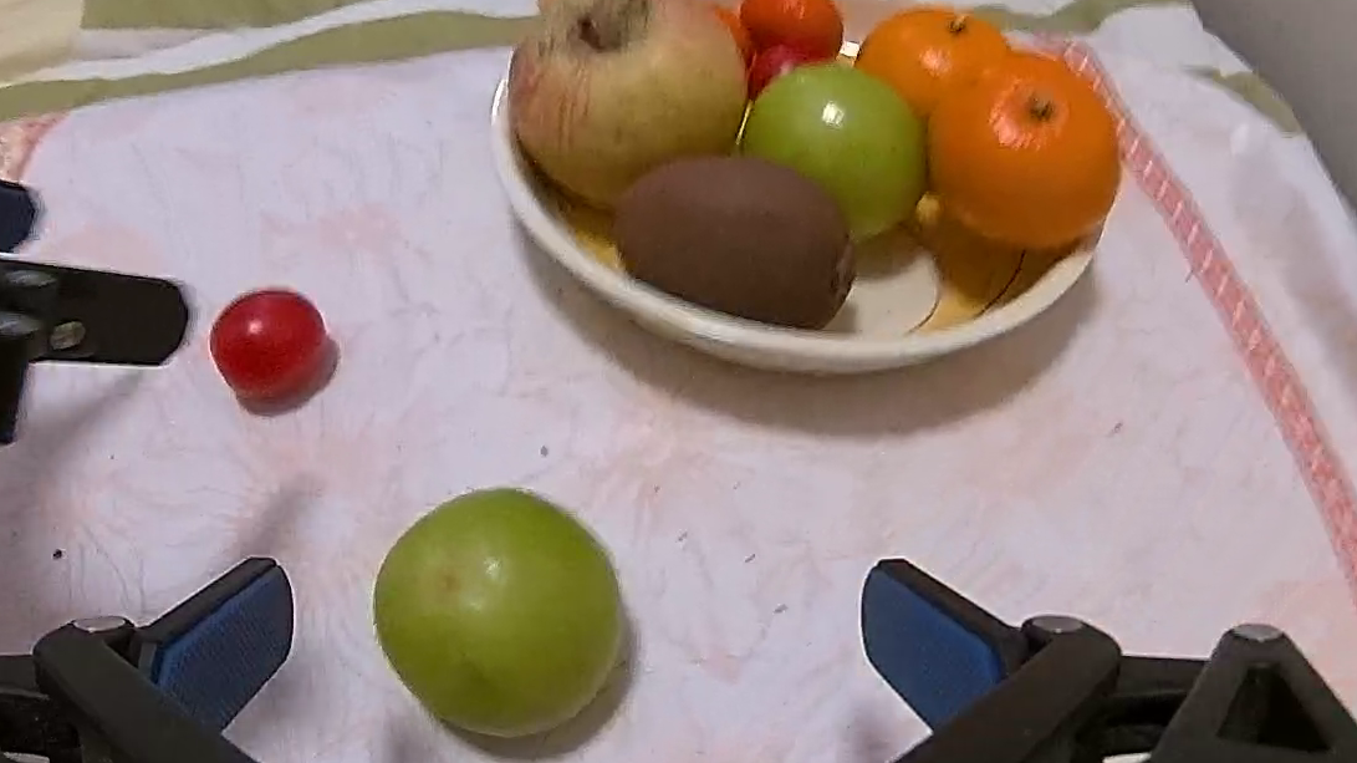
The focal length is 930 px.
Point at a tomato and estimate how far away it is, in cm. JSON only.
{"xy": [269, 344], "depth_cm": 25.5}
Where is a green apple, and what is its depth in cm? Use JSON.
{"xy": [496, 596], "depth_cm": 18.1}
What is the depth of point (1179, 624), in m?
0.204
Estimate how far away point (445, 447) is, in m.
0.255
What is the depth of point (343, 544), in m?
0.238
